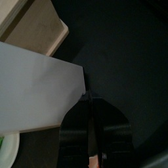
What's the distance from my viewpoint to the surface at [103, 121]? Measure in cm. Leave out the unit.

7.8

Camera-to-holder at pixel [36, 23] range? Measure in cm. Leave out the unit.

17.3

How far from the camera would you say the surface at [81, 35] is? Measure in cm. Leave out the unit.

23.0

